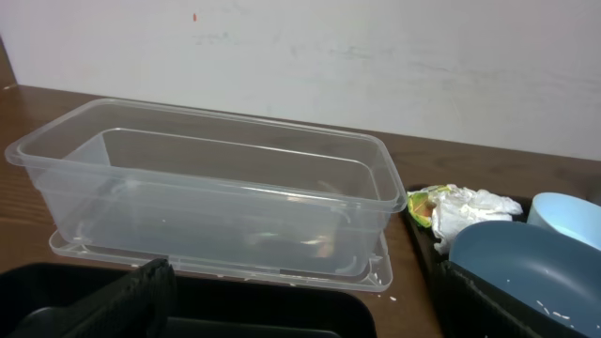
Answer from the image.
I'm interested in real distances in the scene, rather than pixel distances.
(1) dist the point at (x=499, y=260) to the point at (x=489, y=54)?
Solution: 400mm
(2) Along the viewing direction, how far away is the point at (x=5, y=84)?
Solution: 562mm
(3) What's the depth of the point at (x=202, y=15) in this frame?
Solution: 512mm
